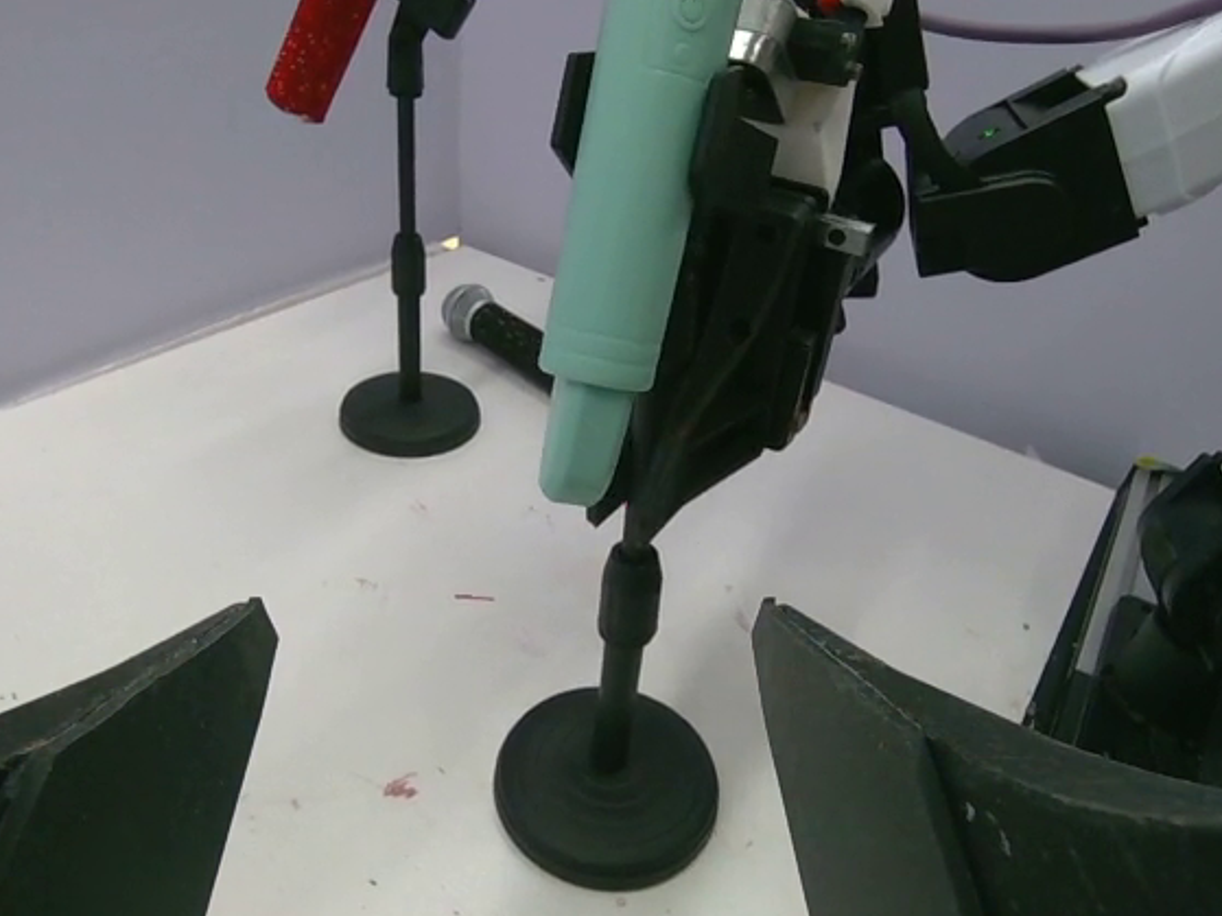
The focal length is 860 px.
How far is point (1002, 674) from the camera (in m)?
0.509
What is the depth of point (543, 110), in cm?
88.9
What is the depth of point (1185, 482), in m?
0.439
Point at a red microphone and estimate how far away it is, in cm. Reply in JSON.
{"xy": [331, 18], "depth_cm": 49.8}
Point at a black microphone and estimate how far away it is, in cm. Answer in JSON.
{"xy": [471, 313], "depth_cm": 76.5}
